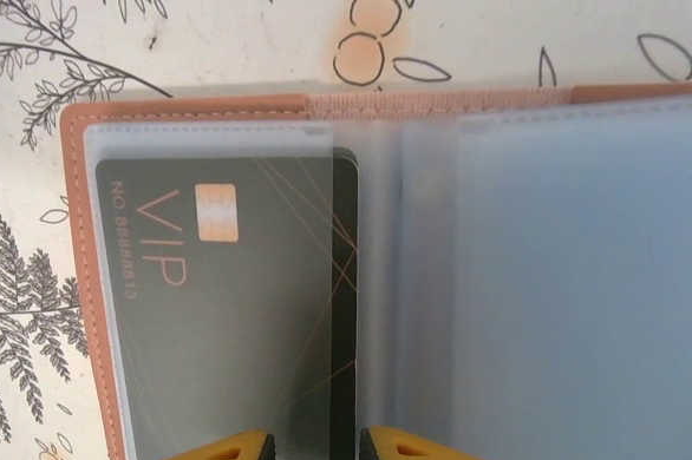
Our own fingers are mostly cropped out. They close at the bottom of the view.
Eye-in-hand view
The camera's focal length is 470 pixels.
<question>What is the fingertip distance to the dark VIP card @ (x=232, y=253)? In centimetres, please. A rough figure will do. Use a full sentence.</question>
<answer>Measured at the fingertips, my distance to the dark VIP card @ (x=232, y=253) is 4 cm.</answer>
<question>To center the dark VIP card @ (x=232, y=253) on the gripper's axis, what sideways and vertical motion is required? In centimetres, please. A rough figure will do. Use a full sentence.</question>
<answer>The in-plane displacement from the gripper axis to the dark VIP card @ (x=232, y=253) amounts to 2 cm left and 4 cm up.</answer>
